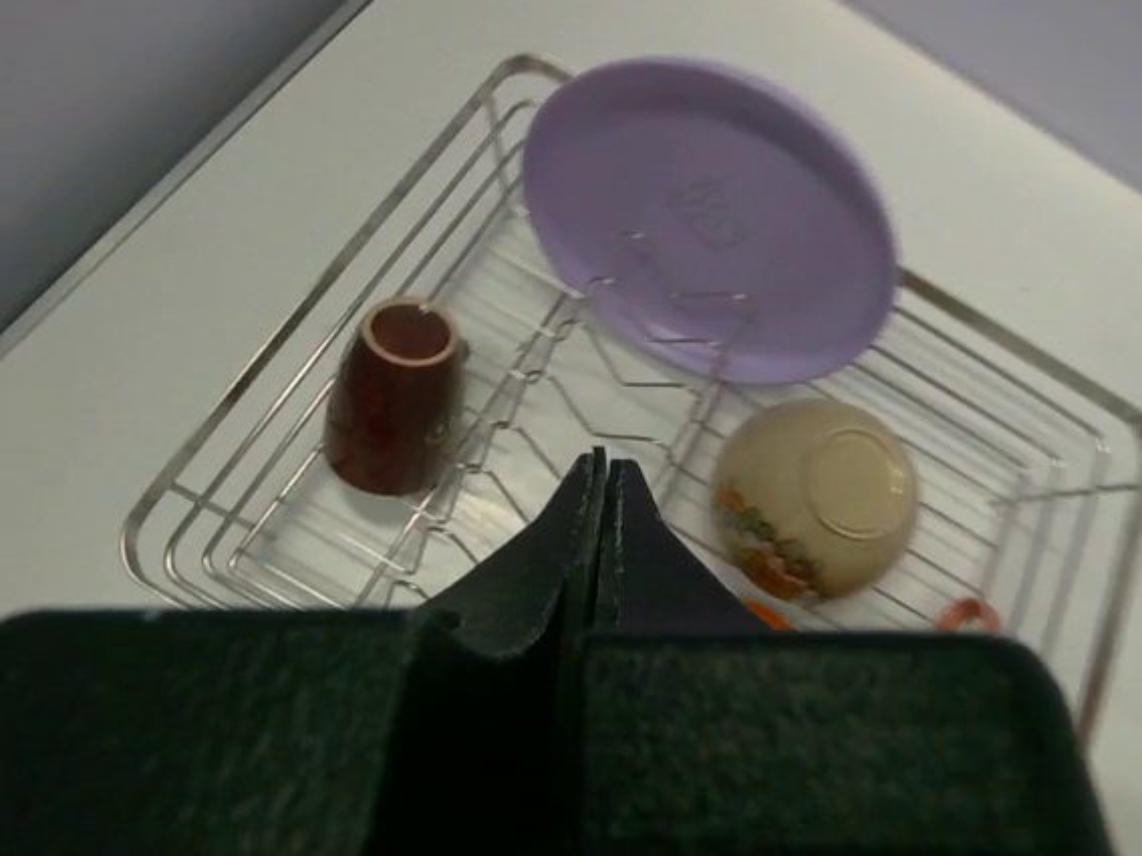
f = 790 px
**would the small dark cup be more than 10 cm across
Answer yes or no.**
no

**would the plate be more than 30 cm across
Answer yes or no.**
no

**how long the small dark cup is? Reply in plain English.**
I make the small dark cup about 9.7 cm.

**If you stretched a string from the small dark cup @ (395, 393) straight to the rack @ (1036, 464), how long would it be? Reply in plain English.**
Best guess: 41.4 cm.

